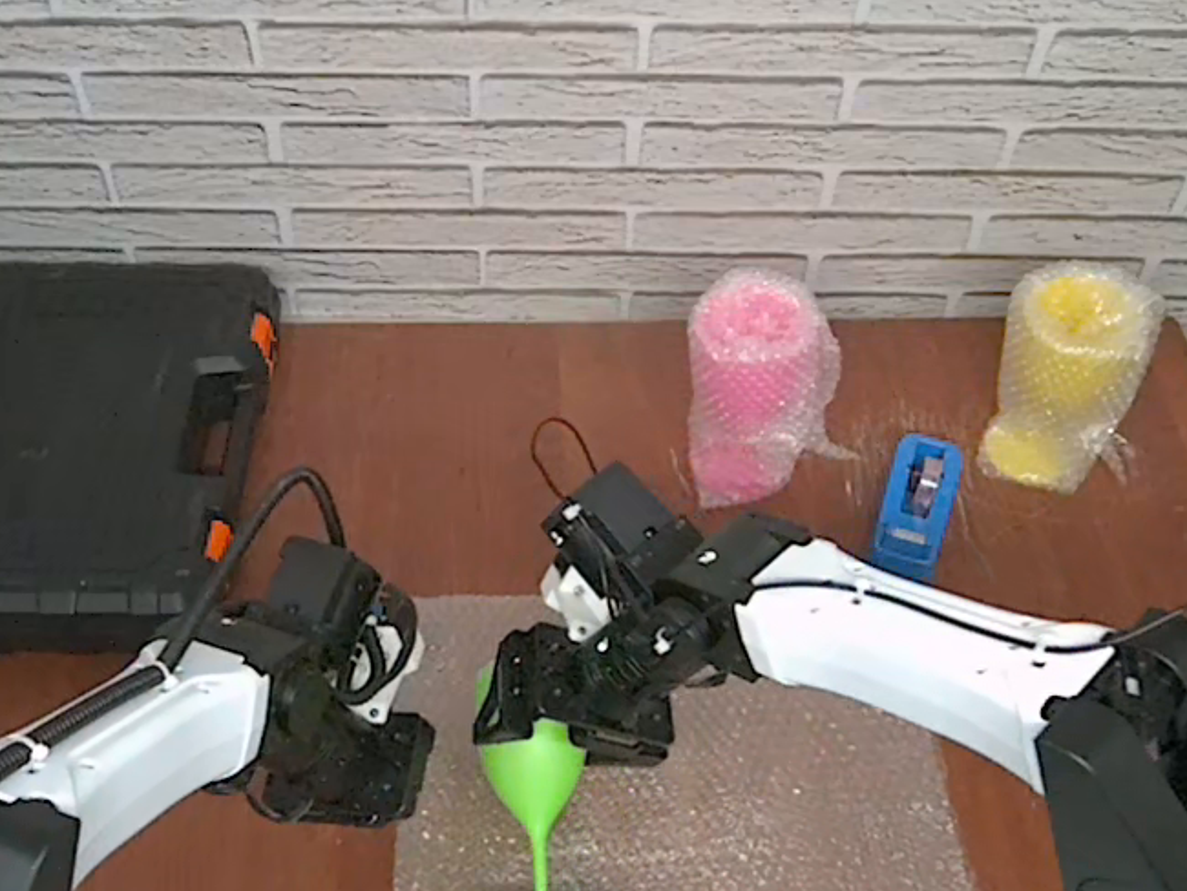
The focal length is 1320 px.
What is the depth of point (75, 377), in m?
1.093
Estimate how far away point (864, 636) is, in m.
0.611
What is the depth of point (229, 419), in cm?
110.3
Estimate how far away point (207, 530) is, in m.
1.004
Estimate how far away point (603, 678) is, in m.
0.789
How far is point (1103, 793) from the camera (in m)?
0.505
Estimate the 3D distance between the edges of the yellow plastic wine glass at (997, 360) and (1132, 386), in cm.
9.7
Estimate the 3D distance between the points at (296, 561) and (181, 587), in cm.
23.8
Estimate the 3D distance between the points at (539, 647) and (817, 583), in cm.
22.7
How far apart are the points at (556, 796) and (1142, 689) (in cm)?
40.0
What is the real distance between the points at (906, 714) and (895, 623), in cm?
4.2
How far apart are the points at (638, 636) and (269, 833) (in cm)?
36.5
